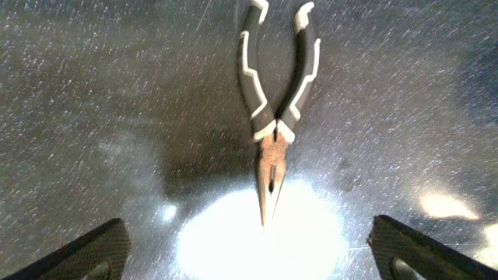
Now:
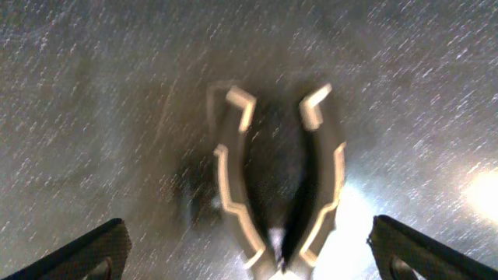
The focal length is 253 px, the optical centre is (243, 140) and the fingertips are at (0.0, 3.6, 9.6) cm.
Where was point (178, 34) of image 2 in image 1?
out of view
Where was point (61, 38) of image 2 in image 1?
out of view
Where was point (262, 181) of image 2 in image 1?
[265, 67]
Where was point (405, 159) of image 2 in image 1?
[355, 64]
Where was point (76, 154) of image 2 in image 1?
[138, 30]
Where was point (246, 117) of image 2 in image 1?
[263, 14]
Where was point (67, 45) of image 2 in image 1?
out of view
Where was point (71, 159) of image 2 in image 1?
[133, 34]
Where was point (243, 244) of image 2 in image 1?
[254, 98]
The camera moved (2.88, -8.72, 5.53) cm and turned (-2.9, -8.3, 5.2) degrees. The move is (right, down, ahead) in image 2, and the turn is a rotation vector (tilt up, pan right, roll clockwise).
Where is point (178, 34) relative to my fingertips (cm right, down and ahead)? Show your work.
Match in image 1: out of view, so can't triangulate
Depth ~ 11.8 cm
Right of the camera = (x - centre x) * depth / focal length = (178 - 243) * 11.8 / 253 = -3.0 cm
Down from the camera = (y - centre y) * depth / focal length = (34 - 140) * 11.8 / 253 = -4.9 cm
Offset = (right, down, depth) - fingertips = (-3.0, -4.9, 11.8) - (0.0, 3.6, 9.6) = (-3.0, -8.5, 2.2) cm
Between the fingers? no
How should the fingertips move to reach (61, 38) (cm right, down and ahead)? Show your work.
Match in image 1: out of view, so can't triangulate
Depth ~ 12.0 cm
Right of the camera ~ -8.8 cm
Down from the camera ~ -4.9 cm
Offset = (right, down, depth) - fingertips = (-8.8, -4.9, 12.0) - (0.0, 3.6, 9.6) = (-8.8, -8.5, 2.4) cm
Between the fingers? no
